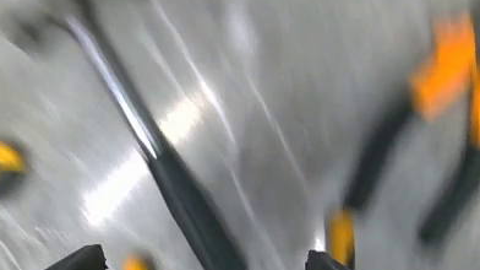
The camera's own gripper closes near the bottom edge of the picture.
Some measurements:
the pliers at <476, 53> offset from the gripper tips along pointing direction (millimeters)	104
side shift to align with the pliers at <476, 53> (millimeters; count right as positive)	116
